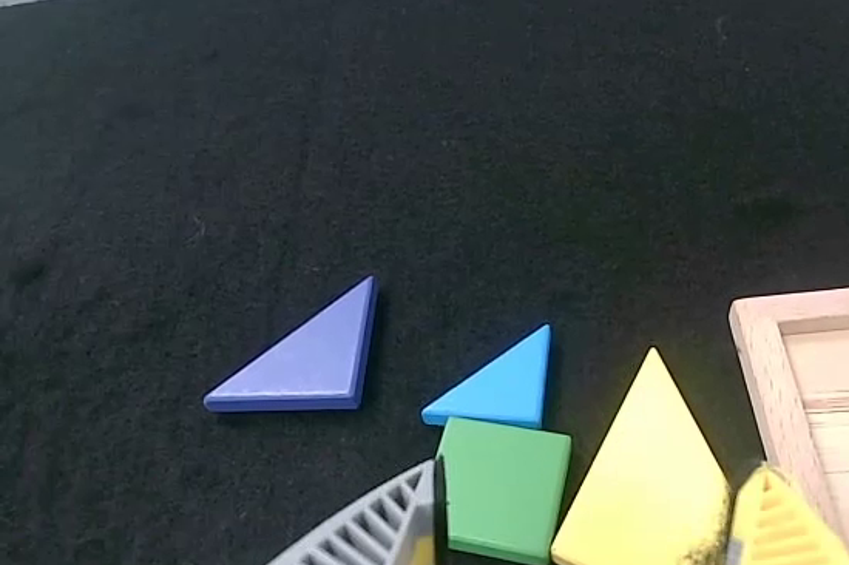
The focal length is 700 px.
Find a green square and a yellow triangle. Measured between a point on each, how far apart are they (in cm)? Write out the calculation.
Green square: pixel (505, 471), depth ≈ 18.1 cm
Yellow triangle: pixel (646, 513), depth ≈ 17.0 cm
Difference in the image plane ≈ 3.4 cm
Depth difference = 18.1 - 17.0 = 1.1 cm
Total distance = √(difference in the image plane² + depth difference²) = √(3.4² + 1.1²) = 3.6 cm
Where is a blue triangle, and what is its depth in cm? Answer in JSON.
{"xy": [505, 392], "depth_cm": 19.7}
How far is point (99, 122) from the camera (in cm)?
29.0
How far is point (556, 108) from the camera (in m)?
0.27
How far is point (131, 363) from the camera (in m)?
0.22
